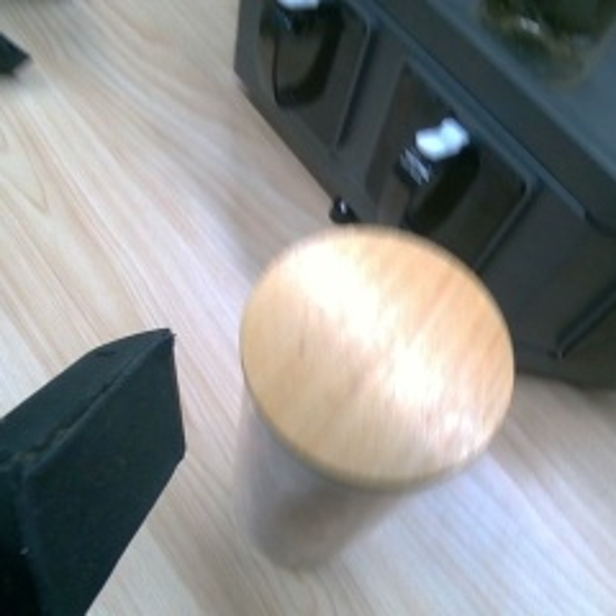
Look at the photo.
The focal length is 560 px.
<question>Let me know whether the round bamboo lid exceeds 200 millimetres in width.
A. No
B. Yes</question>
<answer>A</answer>
